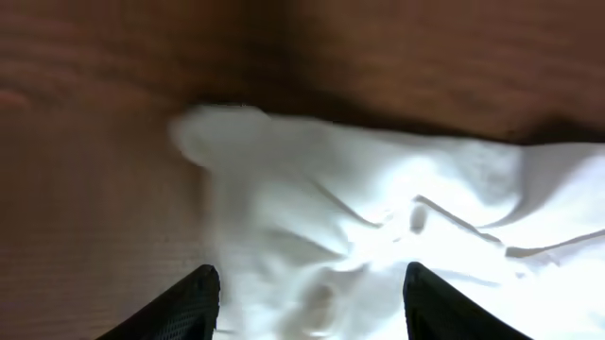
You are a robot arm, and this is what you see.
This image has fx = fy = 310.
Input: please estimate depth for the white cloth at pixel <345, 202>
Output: Approximately 184 mm.
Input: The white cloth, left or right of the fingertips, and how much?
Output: 25 mm right.
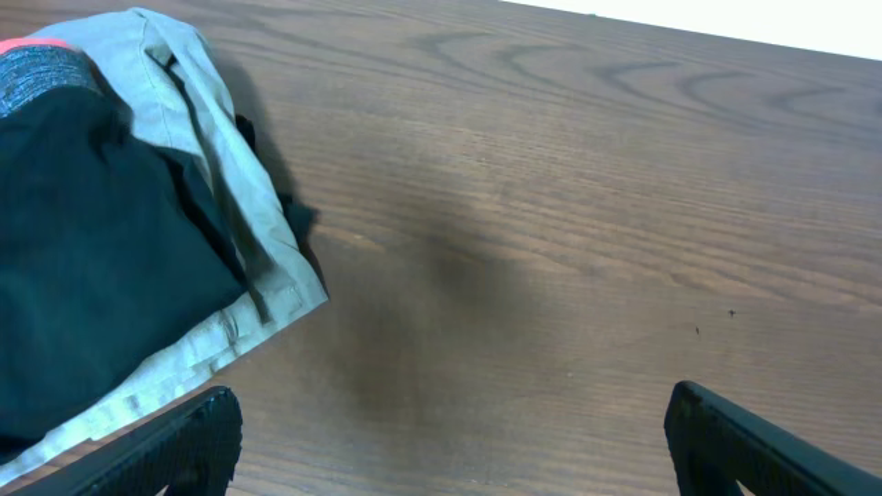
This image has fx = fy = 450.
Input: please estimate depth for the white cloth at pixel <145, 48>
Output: Approximately 293 mm.
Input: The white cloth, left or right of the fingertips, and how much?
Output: 197 mm left.
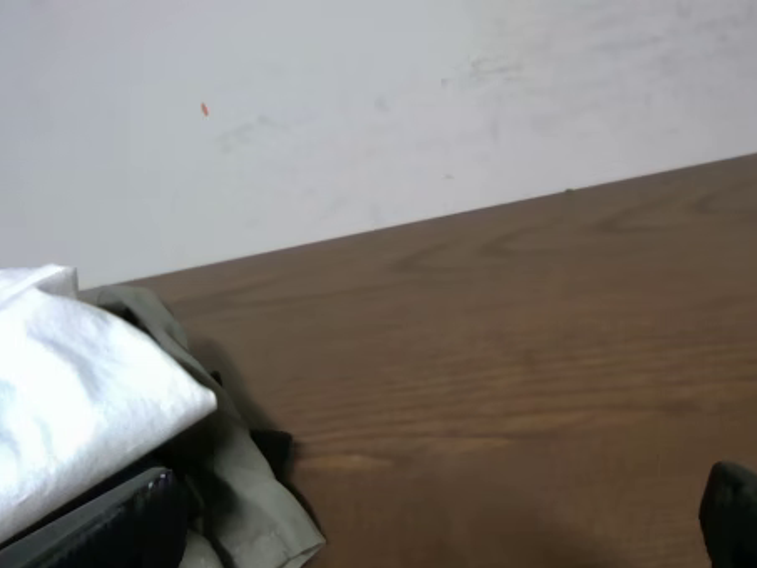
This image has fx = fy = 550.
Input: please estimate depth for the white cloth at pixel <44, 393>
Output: Approximately 206 mm.
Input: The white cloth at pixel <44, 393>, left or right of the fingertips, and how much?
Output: 148 mm left.
